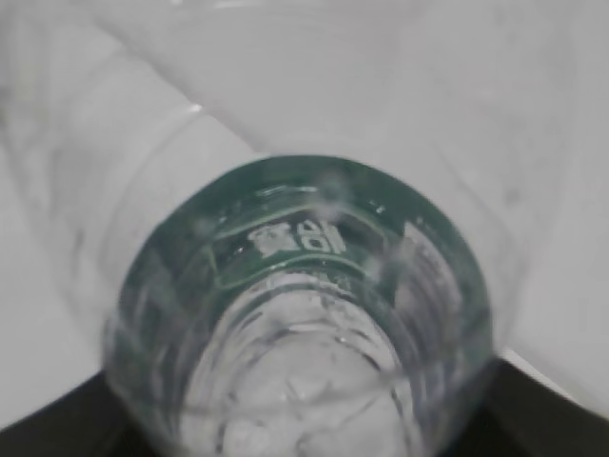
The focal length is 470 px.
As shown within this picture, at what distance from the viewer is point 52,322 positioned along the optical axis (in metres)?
0.332

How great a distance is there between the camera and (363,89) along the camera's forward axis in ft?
1.511

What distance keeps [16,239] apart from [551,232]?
1.424 feet

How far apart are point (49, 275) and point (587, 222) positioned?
0.418 meters

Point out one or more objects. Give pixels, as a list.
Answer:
- bottle (304, 286)

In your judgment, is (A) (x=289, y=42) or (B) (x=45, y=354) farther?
(A) (x=289, y=42)

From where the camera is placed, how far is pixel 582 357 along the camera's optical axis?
41.5cm

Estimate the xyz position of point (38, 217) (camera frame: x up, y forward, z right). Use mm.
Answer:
(-5, 393, -224)

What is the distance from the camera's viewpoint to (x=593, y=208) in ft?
1.187

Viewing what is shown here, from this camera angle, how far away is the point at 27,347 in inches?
12.36

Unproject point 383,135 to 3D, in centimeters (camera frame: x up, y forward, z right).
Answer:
(7.4, 45.8, 7.6)

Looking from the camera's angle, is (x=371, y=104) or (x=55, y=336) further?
(x=371, y=104)

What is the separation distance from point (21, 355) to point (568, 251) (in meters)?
0.414

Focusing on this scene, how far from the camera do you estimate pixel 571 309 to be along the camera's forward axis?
40.5 centimetres

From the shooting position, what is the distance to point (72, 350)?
321 mm

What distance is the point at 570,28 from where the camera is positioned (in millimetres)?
354

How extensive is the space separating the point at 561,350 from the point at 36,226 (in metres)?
0.469
